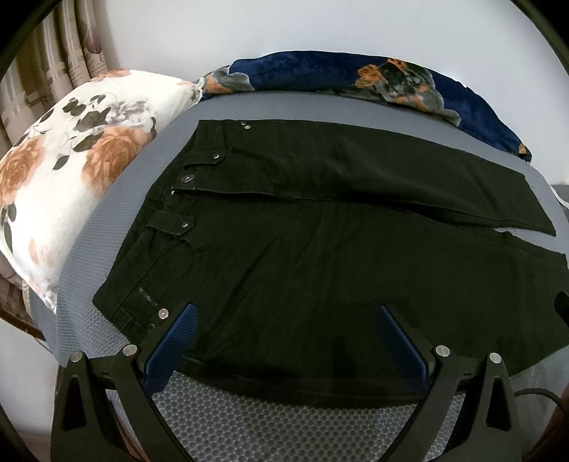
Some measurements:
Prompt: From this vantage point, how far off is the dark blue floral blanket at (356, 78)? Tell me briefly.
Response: In camera coordinates, the dark blue floral blanket at (356, 78) has a depth of 378mm.

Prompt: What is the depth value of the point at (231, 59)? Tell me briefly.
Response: From the lens, the point at (231, 59) is about 490mm away.

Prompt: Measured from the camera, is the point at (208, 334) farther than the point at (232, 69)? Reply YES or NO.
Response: NO

